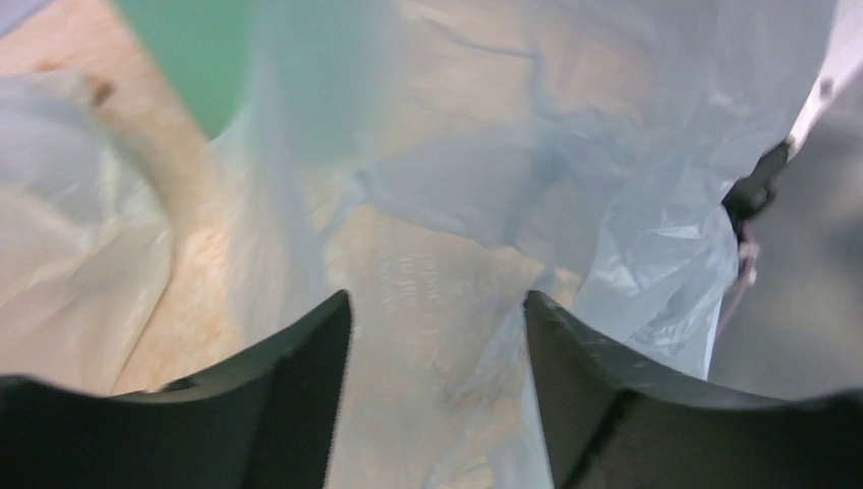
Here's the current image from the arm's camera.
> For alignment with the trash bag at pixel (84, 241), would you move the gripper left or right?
left
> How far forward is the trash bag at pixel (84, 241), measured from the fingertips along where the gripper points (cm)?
11.0
